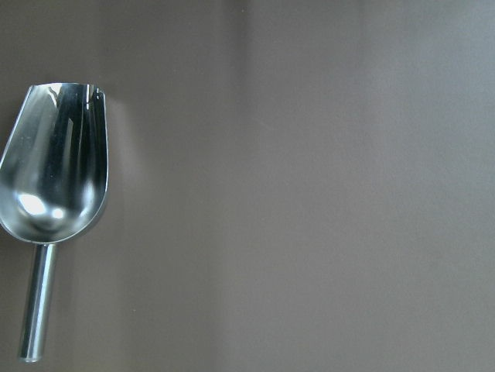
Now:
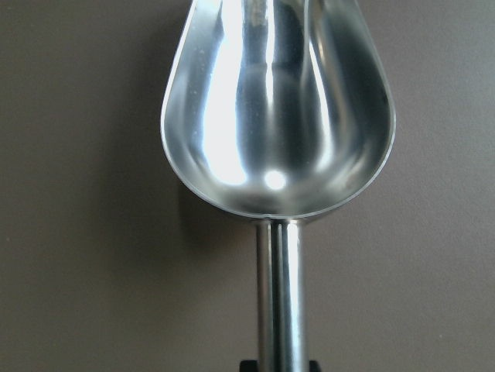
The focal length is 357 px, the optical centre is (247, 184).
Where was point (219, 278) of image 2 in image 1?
[27, 264]
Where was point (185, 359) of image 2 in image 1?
[7, 301]
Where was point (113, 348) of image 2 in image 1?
out of view
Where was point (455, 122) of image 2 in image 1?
[164, 195]
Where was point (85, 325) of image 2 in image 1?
out of view
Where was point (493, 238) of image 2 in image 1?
[172, 261]
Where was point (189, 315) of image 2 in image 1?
[10, 280]
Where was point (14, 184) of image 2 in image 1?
out of view
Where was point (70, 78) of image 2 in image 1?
out of view
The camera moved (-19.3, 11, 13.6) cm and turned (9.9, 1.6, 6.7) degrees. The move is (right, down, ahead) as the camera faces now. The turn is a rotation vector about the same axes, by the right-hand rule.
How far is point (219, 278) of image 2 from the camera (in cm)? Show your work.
Match in image 1: (27, 264)
Lens distortion: small
With the camera's turn undone = (27, 264) rotated by (-9.9, -1.6, -6.7) degrees = (14, 363)
Disparity in x = 14 − 219 = -205 px
Pixels from centre = 14 − 247 = -233 px
Depth = (focal length × move right − pixels from centre × move ahead) / disparity = (357 × (-19.3) − (-233) × 13.6) / (-205) = (-6890.1 − (-3168.8)) / (-205) = -3721.3 / (-205) = 18.2 cm
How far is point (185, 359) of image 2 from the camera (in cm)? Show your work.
Match in image 1: (7, 301)
Lens distortion: small
With the camera's turn undone = (7, 301) rotated by (-9.9, -1.6, -6.7) degrees = (-8, 409)
Disparity in x = -8 − 185 = -193 px
Pixels from centre = -8 − 247 = -255 px
Depth = (focal length × move right − pixels from centre × move ahead) / disparity = (357 × (-19.3) − (-255) × 13.6) / (-193) = (-6890.1 − (-3468)) / (-193) = -3422.1 / (-193) = 17.7 cm
